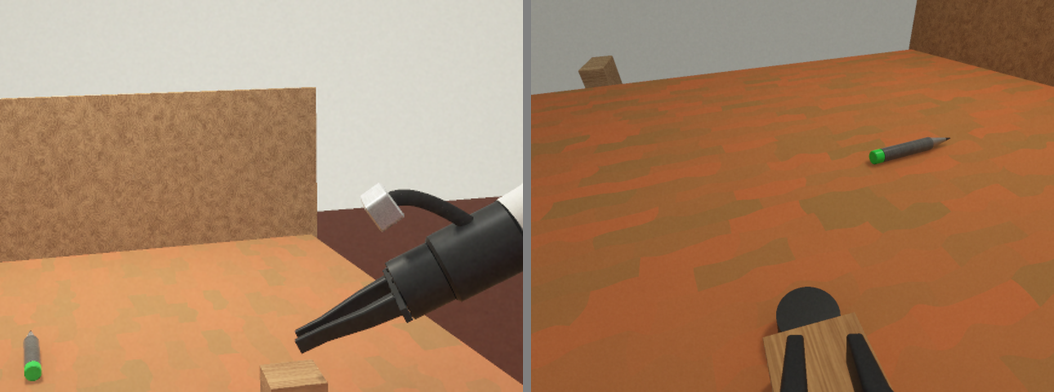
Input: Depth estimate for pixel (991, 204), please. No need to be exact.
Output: 318 mm
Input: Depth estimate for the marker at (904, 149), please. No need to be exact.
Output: 395 mm
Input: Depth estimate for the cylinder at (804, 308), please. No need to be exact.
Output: 203 mm
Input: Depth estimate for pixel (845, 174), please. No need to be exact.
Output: 378 mm
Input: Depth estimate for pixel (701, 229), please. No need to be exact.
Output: 303 mm
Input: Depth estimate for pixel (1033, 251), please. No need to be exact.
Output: 263 mm
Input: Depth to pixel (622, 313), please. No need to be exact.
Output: 229 mm
